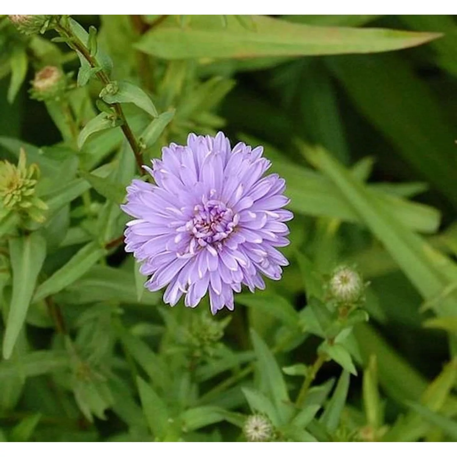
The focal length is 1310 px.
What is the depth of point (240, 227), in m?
0.265
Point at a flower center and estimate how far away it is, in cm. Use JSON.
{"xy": [211, 222], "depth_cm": 26.0}
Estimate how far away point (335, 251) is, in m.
0.434
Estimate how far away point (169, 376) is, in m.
0.359
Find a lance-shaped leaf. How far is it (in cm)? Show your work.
Position in the image: (268, 40)
Edge pixels: (140, 40), (439, 35)
Size in pixels = sqrt((439 - 140)**2 + (40 - 35)**2) = 299 px
Real size ~ 8.7 cm
Depth = focal length * real size / size in pixels = 1310 * 8.7 / 299 = 38.1 cm
